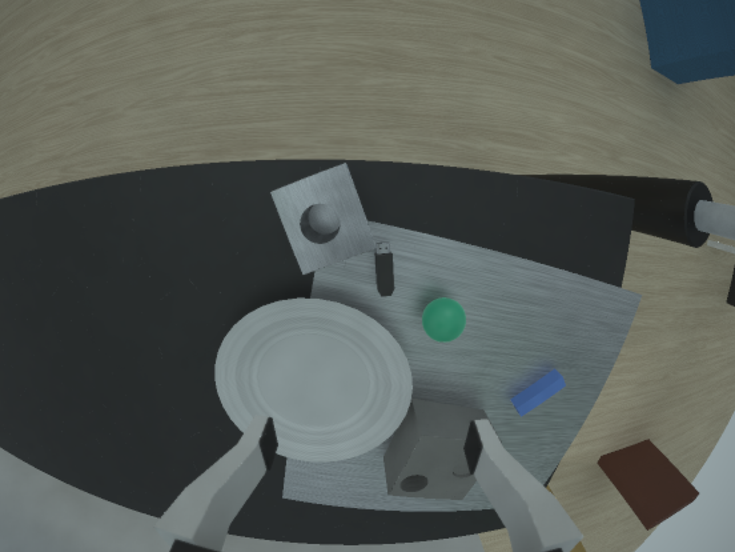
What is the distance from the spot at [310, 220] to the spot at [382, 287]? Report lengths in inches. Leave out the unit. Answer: 3.3
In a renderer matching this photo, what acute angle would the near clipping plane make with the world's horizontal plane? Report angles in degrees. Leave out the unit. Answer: 16
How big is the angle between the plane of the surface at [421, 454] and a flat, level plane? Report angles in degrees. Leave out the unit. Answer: 1
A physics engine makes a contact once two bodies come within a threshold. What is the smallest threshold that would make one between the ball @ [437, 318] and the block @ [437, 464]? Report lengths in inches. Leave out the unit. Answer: 3.1
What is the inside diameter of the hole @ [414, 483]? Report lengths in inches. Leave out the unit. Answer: 1.2
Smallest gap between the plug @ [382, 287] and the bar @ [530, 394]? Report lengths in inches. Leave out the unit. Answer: 7.8
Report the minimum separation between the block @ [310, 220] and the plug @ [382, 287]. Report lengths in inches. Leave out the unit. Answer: 0.2
